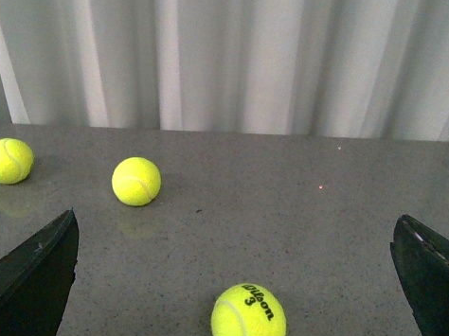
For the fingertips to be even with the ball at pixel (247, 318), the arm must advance 12cm.
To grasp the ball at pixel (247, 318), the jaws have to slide right.
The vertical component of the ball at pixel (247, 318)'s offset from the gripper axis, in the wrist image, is 22cm down.
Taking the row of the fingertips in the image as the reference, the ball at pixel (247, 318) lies below it.
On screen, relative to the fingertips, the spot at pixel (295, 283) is lower.
